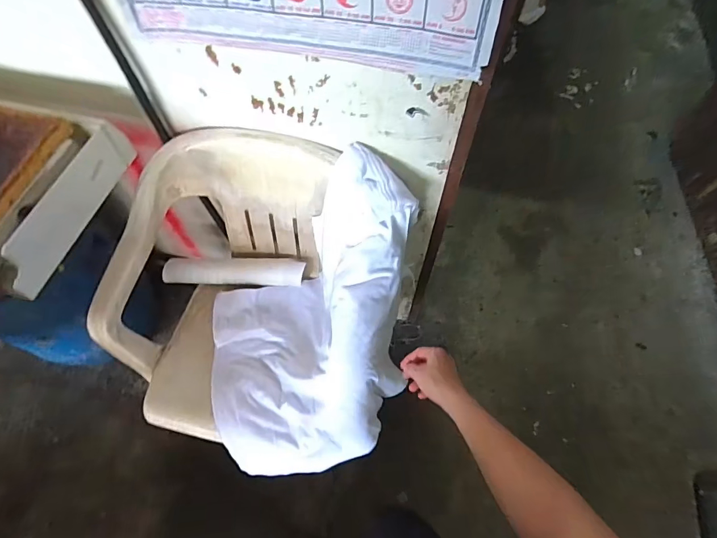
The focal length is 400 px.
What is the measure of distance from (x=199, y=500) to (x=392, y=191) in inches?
40.81

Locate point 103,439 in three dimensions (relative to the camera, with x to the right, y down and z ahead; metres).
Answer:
(-0.776, 0.517, 1.218)

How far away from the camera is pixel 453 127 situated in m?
0.707

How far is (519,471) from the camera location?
391 mm

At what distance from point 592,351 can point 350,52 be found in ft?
4.381

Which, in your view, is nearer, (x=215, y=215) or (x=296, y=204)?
(x=296, y=204)

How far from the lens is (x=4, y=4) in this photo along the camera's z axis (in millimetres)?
719

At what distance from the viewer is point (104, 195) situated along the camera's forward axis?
2.442 ft

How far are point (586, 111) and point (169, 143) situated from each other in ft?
5.873

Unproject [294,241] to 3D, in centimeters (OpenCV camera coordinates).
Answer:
(-15.8, -6.8, 98.3)

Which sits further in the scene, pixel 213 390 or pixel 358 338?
pixel 213 390

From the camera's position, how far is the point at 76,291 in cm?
94.9

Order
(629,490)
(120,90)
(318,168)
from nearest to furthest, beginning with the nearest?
(318,168), (120,90), (629,490)

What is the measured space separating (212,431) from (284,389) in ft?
0.576

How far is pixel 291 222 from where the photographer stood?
0.929 metres

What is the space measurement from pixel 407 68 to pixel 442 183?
0.279m

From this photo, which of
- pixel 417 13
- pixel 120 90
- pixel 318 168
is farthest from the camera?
pixel 120 90

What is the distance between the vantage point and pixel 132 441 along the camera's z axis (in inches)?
47.60

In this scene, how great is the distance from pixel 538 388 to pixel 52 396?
154.8 centimetres

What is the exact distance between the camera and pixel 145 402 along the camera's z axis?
2.859ft

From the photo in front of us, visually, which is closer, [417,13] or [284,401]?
[417,13]

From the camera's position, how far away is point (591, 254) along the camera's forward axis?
1.540 meters

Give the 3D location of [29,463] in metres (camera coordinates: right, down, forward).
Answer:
(-0.973, 0.575, 1.184)
